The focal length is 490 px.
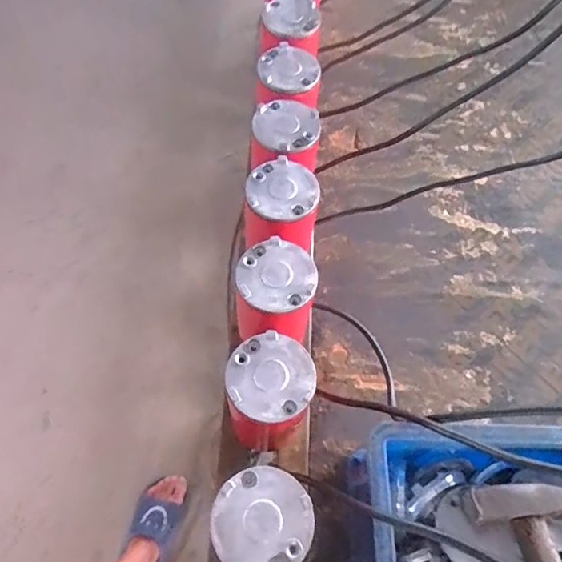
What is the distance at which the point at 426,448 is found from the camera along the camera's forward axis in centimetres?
46.7

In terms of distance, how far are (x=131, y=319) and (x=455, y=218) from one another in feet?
3.632

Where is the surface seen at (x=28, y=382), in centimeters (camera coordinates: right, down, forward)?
(-72.8, 29.2, 142.0)

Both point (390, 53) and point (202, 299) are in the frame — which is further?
point (202, 299)

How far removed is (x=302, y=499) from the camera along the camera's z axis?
1.222ft

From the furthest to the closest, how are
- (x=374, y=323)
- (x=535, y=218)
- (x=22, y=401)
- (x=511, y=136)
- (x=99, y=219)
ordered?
(x=99, y=219), (x=22, y=401), (x=511, y=136), (x=535, y=218), (x=374, y=323)

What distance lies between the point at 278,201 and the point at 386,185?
290 millimetres

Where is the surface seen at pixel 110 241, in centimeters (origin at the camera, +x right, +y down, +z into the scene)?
(-55.7, -12.9, 159.7)

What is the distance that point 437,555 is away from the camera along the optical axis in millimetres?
437

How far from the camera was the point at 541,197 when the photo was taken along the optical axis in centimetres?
72.4

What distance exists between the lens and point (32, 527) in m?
1.215

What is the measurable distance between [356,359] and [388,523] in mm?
235

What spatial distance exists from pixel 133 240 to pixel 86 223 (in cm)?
18.1

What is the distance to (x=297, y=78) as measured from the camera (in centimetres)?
58.1

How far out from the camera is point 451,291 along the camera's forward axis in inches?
25.57

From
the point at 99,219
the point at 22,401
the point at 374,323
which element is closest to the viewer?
the point at 374,323

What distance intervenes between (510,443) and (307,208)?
0.282m

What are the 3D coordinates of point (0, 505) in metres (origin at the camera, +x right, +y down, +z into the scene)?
(-0.714, 0.571, 1.259)

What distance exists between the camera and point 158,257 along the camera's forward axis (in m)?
1.566

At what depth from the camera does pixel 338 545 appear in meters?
0.509

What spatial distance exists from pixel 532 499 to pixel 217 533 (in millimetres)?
259

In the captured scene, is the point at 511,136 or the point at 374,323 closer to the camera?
the point at 374,323

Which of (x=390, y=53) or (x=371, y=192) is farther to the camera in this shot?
(x=390, y=53)
